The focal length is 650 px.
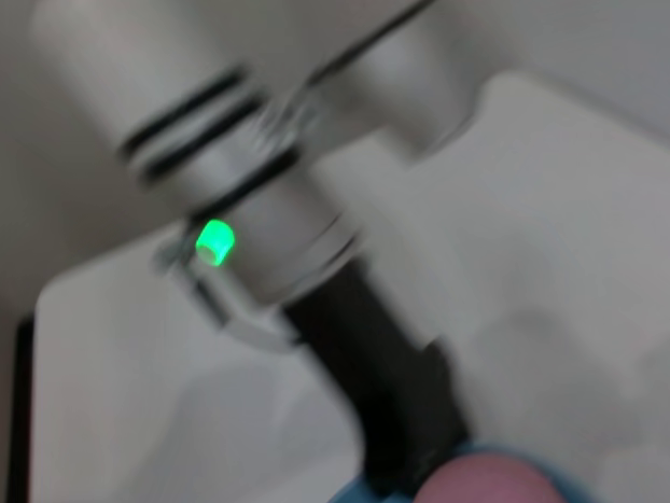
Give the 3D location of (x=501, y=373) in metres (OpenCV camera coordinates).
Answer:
(0.109, 0.080, 0.429)

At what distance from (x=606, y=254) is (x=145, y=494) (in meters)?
0.371

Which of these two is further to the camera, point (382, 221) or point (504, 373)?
point (382, 221)

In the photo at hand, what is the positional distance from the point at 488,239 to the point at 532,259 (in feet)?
0.142

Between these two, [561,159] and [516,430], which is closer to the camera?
[516,430]

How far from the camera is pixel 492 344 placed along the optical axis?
45.0cm

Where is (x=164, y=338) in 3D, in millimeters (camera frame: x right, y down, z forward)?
(-148, 76, 571)

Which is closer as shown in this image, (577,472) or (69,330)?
(577,472)

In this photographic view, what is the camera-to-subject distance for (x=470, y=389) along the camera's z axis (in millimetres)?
423

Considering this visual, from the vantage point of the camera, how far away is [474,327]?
0.465 m

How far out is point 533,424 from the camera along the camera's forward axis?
0.391 meters

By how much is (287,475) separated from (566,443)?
0.173m

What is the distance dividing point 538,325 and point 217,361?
0.822 ft

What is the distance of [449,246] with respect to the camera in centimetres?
53.9

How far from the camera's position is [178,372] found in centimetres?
53.2

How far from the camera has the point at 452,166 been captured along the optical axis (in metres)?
0.624

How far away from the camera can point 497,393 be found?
0.415 meters

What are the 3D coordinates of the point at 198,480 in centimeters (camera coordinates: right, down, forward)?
(-9.1, 15.4, 44.1)

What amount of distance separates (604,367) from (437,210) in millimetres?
213

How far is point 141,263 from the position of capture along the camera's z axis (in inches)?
26.47

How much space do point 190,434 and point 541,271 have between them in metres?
0.287
